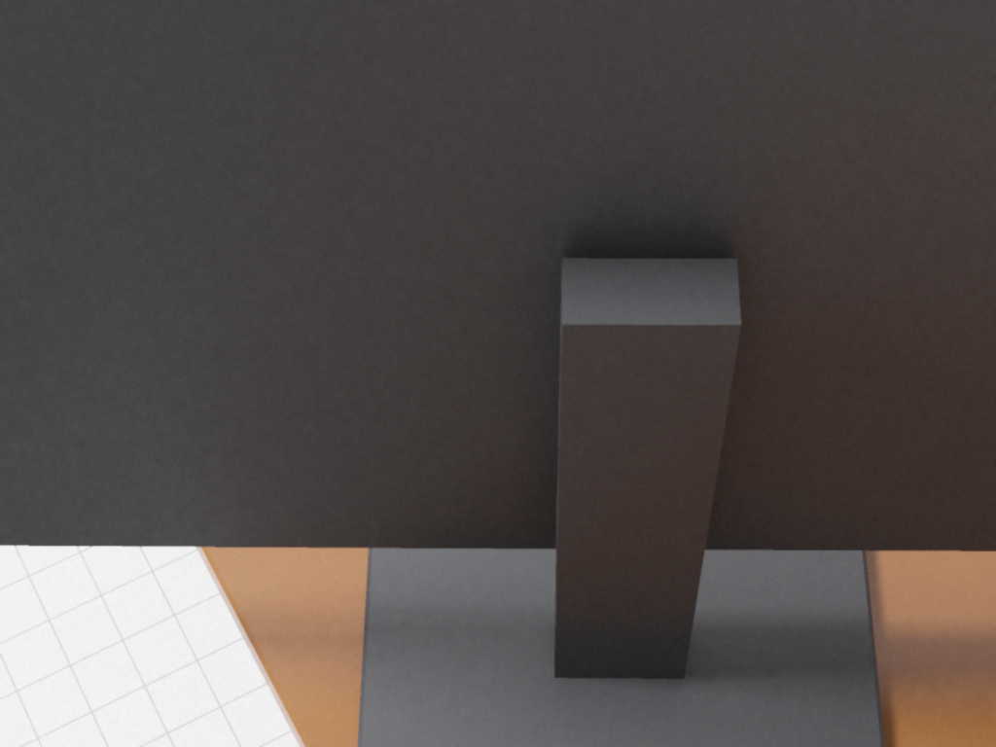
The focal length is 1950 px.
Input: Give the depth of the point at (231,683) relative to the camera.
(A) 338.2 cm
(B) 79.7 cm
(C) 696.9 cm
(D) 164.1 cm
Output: D
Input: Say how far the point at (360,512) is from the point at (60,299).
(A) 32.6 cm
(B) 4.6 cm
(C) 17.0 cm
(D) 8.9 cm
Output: C
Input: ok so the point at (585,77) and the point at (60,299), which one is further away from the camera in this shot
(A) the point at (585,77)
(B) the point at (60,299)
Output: B
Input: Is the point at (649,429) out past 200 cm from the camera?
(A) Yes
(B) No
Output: B
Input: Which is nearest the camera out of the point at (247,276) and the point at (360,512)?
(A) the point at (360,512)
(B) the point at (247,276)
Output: B
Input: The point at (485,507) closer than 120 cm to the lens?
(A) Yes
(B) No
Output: A
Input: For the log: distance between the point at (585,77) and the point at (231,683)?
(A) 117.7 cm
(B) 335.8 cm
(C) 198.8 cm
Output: A
